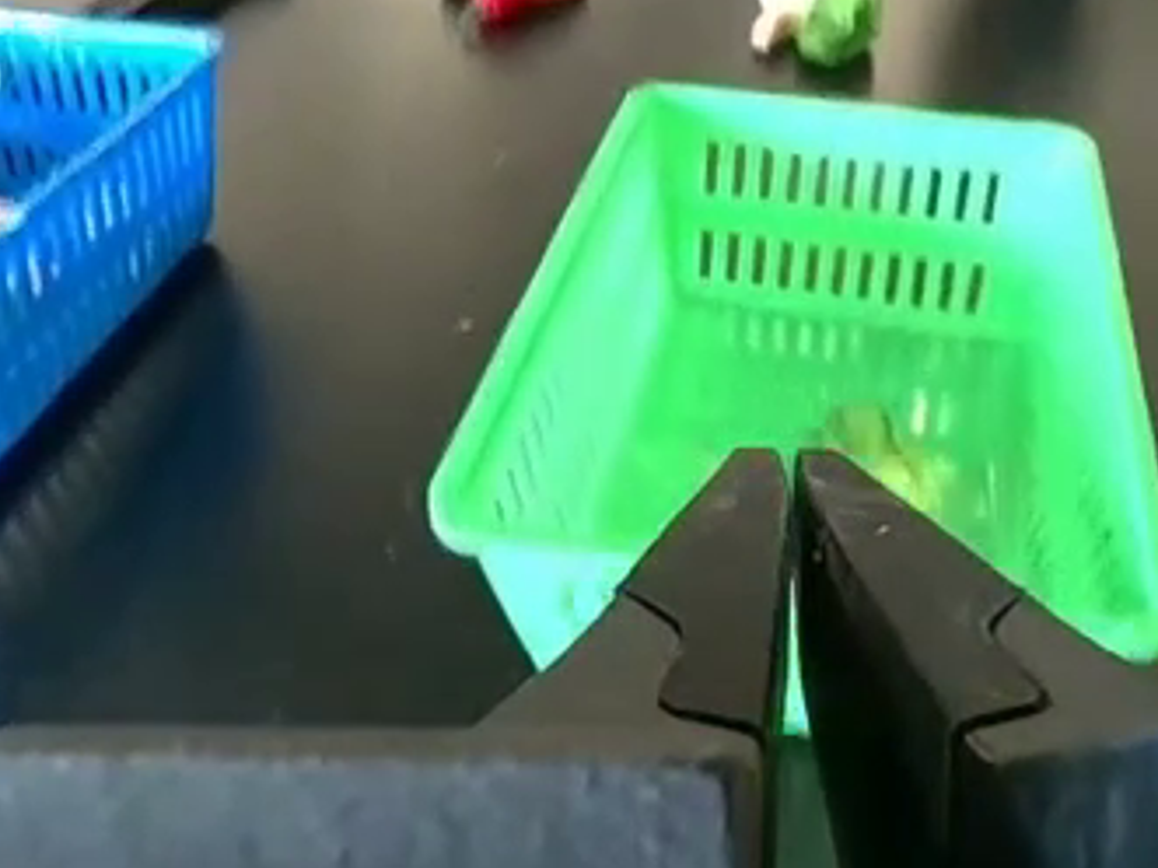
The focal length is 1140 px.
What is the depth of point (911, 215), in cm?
28.4
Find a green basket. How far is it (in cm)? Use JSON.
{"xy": [809, 355], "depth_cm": 28.7}
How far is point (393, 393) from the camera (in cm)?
27.4
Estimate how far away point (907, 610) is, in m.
0.07
